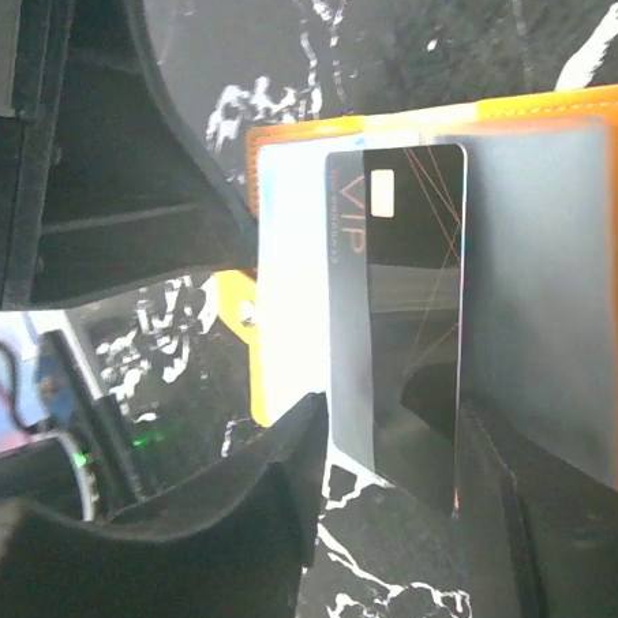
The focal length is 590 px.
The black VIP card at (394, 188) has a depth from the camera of 13.9 cm.
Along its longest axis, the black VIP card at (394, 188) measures 8.5 cm.
